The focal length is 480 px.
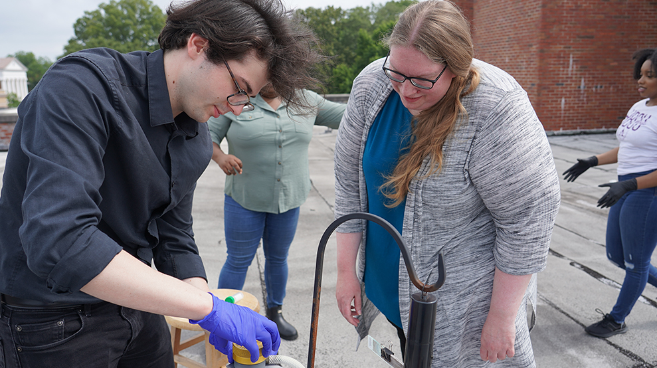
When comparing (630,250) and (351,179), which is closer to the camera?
(351,179)

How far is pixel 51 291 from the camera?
1169mm

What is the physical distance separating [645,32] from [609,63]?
112cm

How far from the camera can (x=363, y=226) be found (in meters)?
1.91

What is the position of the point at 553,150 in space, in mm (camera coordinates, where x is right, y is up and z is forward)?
(4708, 700, 10284)

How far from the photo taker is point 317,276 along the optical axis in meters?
1.11

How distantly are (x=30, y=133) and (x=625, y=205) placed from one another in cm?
334

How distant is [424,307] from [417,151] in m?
0.69

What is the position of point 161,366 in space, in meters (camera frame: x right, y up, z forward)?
(-0.55, -0.60, 1.56)

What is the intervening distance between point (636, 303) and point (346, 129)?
3167 millimetres

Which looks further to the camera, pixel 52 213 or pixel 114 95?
pixel 114 95

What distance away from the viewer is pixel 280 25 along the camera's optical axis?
51.7 inches

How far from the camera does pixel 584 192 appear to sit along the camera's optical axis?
22.8ft

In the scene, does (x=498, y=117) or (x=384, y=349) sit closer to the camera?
(x=384, y=349)

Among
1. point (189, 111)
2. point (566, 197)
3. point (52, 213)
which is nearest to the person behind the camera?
point (52, 213)

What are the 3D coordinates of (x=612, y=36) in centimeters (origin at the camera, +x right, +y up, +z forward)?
(695, 360, 1211)

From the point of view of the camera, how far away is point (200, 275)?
1627 millimetres

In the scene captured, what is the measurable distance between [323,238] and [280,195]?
6.13 feet

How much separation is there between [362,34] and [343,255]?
24.5 metres

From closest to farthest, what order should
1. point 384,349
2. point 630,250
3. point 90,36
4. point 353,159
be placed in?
point 384,349, point 353,159, point 630,250, point 90,36

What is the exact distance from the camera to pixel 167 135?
4.29 feet

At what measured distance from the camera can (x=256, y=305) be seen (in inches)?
92.6

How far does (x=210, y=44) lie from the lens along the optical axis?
4.00 ft
